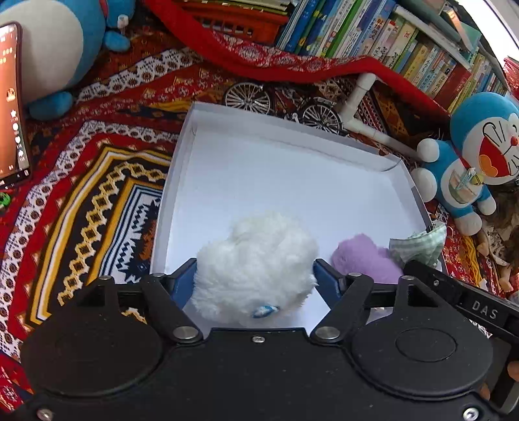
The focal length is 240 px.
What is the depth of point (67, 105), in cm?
21.2
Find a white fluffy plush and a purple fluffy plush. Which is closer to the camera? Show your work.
White fluffy plush: at (256, 262), depth ~ 12.4 cm
Purple fluffy plush: at (363, 256), depth ~ 18.8 cm
Depths: 12.4 < 18.8
Closer to the camera: white fluffy plush
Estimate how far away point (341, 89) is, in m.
0.358
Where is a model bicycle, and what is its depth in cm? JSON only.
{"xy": [282, 104], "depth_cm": 31.5}
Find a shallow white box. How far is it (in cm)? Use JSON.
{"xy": [275, 129], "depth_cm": 26.8}
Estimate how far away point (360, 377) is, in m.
0.041
